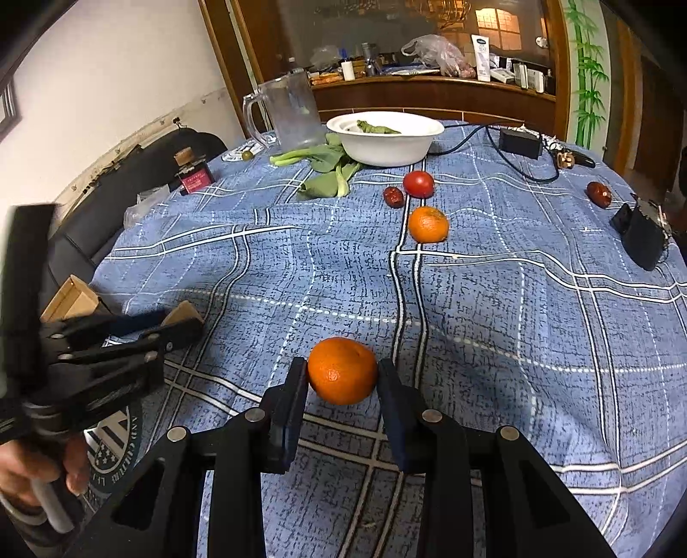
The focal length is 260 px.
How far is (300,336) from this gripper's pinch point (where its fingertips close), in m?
0.049

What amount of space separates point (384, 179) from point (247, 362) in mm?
244

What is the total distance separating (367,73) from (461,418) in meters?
1.108

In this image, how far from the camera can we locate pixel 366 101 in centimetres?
73.9

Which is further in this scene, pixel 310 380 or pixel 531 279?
pixel 531 279

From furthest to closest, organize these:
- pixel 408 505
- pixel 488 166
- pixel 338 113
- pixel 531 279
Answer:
pixel 338 113, pixel 488 166, pixel 531 279, pixel 408 505

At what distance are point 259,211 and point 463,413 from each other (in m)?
0.256

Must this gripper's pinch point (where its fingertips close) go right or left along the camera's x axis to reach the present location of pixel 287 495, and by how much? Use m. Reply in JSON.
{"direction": "left", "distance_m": 0.028}

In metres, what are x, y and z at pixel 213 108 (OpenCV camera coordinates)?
(-0.760, -1.130, 1.156)

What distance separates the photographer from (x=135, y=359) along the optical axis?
0.106 meters

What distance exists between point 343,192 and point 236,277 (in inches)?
5.75

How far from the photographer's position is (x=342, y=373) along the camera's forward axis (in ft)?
0.358

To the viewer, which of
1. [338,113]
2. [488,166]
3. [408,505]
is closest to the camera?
[408,505]

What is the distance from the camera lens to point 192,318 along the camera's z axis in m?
0.175

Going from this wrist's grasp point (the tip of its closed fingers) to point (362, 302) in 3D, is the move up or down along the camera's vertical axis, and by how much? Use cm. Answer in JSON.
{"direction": "up", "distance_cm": 3.2}

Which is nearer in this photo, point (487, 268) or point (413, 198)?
point (487, 268)

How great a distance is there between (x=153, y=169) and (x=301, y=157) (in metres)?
1.018

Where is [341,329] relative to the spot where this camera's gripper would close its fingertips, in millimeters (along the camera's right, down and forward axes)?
(0, -15, 38)

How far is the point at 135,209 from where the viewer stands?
63.0 cm

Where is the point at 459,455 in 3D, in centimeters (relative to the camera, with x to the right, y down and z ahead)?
(3.2, 4.2, 5.6)

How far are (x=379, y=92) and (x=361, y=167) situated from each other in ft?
2.107

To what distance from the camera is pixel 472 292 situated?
13.1 centimetres

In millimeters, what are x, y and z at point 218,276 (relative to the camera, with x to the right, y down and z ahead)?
(-113, -19, 229)

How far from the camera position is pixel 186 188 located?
397mm

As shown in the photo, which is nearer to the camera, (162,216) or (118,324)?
(118,324)

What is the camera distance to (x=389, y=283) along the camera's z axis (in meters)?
0.162

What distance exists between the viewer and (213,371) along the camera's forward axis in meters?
0.163
